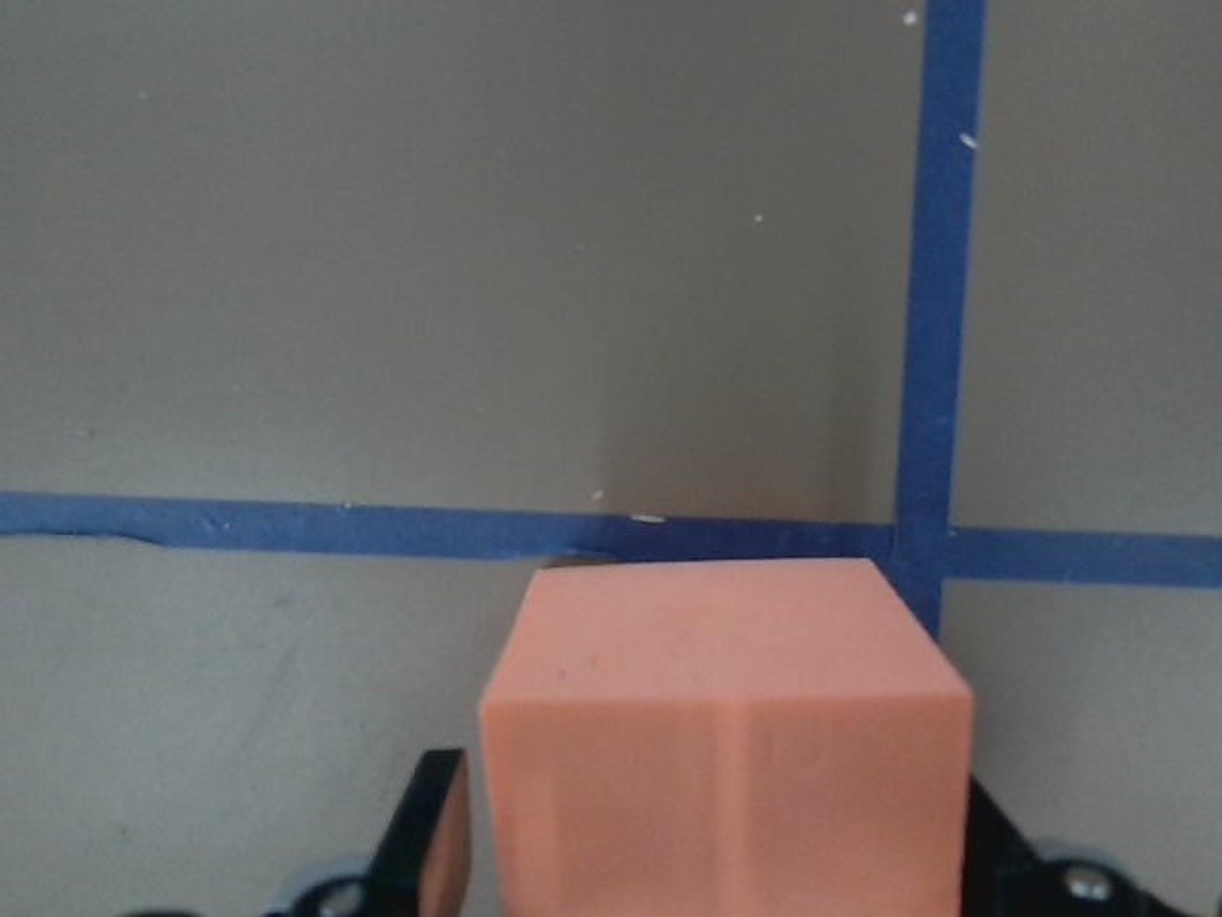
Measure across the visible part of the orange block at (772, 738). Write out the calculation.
Actual size ≈ 5.9 cm
Edges: (484, 738), (969, 738)
Size in the image = 969 − 484 = 485 px
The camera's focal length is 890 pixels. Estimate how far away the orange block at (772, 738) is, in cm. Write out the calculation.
Distance = focal length × actual size / size in the image = 890 × 5.9 / 485 = 10.8 cm
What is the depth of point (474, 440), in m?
0.17
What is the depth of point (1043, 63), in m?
0.15
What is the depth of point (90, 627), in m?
0.18
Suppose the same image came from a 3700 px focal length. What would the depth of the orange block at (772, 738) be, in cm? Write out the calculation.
Distance = focal length × actual size / size in the image = 3700 × 5.9 / 485 = 45.0 cm
